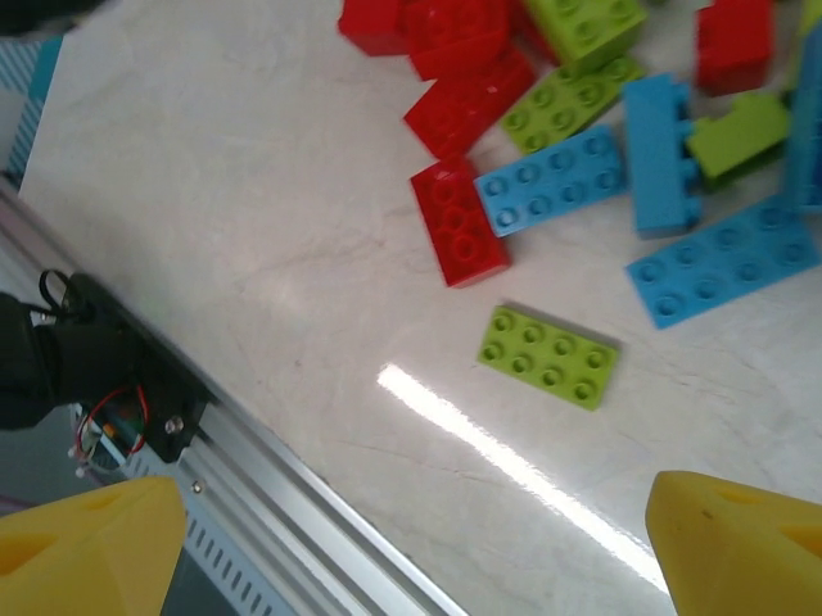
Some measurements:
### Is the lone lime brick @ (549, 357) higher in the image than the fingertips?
yes

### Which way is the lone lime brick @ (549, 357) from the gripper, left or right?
right

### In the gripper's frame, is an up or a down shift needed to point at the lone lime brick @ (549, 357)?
down

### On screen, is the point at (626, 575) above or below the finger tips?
below

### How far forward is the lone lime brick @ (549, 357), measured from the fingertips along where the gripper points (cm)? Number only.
14

